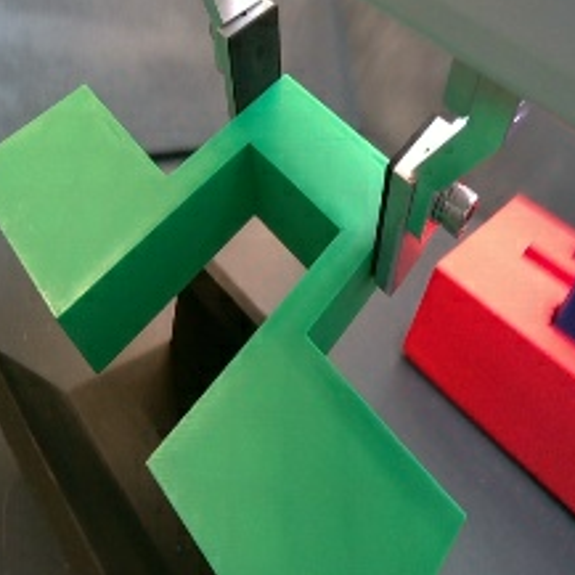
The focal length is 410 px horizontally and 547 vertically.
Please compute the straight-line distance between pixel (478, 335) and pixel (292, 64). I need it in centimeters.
34.5cm
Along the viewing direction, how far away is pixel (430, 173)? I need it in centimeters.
10.2cm
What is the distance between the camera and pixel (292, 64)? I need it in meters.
0.481m
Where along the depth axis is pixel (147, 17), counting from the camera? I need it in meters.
0.346m
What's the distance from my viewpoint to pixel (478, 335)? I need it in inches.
9.1in
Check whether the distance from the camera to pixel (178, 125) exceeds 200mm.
Yes
